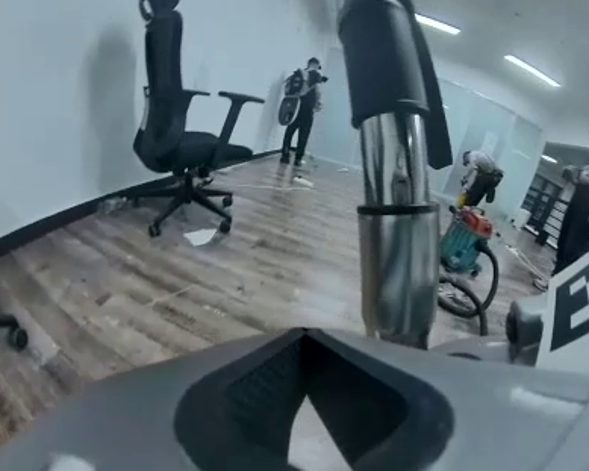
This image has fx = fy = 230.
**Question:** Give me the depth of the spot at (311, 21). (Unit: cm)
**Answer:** 307 cm

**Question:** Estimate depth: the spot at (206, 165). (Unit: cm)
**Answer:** 107 cm

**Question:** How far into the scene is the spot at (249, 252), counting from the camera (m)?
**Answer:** 1.16 m

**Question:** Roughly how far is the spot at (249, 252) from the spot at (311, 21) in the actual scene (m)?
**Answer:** 4.35 m

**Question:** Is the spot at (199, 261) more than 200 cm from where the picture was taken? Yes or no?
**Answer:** No

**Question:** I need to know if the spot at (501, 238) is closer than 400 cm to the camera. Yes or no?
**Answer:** Yes

